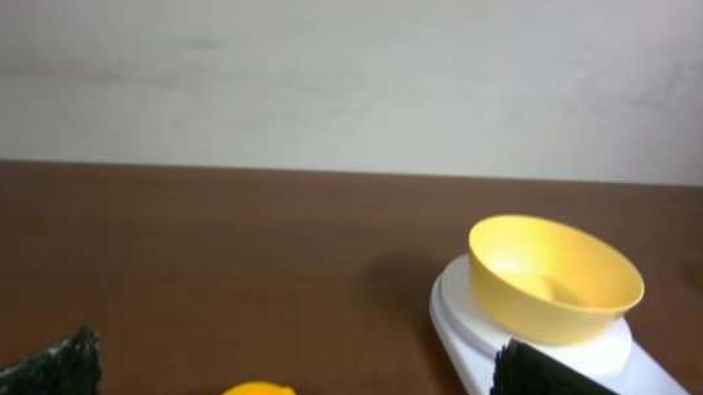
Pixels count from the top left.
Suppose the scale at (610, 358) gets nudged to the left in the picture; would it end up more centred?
yes
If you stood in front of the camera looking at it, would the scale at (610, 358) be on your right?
no
